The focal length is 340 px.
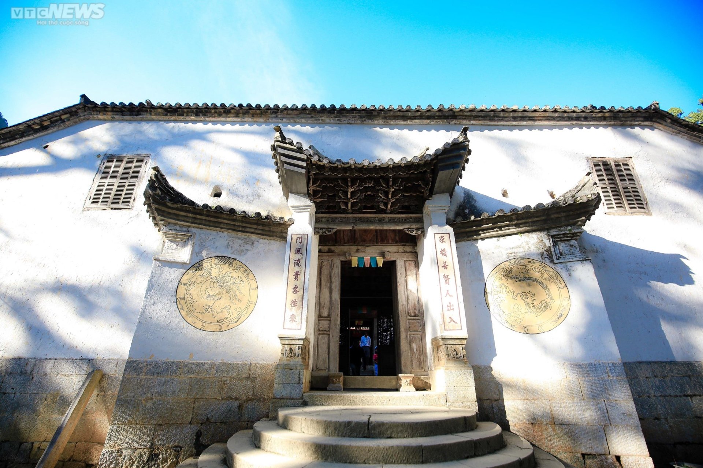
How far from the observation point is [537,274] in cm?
655

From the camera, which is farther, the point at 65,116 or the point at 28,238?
the point at 65,116

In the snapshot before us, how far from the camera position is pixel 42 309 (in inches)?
282

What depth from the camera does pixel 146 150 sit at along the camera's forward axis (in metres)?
9.07

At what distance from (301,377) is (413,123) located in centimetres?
712

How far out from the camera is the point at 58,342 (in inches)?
272

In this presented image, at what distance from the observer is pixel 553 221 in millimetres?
6656

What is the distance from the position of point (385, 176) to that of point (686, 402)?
23.2 feet

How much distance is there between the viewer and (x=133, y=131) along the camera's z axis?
30.6 feet

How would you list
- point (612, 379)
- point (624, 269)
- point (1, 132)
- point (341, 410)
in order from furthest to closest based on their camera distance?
point (1, 132), point (624, 269), point (612, 379), point (341, 410)

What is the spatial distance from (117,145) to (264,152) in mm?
3960

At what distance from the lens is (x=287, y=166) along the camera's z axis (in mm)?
6414

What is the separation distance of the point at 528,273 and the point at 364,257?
343 centimetres

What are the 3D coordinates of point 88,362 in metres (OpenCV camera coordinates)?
(-5.22, 2.54, 6.75)

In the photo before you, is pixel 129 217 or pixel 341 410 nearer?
pixel 341 410

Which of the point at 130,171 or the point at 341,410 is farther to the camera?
the point at 130,171

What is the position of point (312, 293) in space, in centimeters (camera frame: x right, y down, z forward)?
(-76, 117, 670)

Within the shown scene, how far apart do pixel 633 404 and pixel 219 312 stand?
23.9 ft

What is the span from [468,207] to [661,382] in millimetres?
4957

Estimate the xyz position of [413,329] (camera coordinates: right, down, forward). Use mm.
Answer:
(1352, 2074, 7418)

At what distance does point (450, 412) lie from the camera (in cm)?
487

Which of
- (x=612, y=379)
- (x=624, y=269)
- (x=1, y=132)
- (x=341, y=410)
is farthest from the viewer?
(x=1, y=132)

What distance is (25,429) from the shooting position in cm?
636
